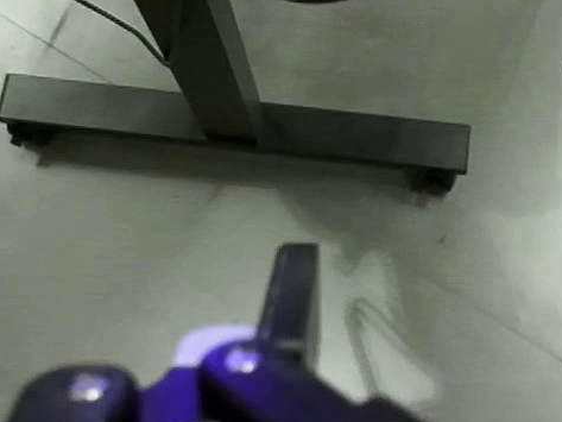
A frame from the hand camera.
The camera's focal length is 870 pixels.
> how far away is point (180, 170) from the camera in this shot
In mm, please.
1145 millimetres.
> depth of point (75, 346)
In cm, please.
110.4 centimetres.
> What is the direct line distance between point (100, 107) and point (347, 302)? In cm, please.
38.5 centimetres.
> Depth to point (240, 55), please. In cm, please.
87.0 centimetres.
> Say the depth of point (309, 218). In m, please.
1.127 metres.
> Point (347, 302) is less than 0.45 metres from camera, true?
No.
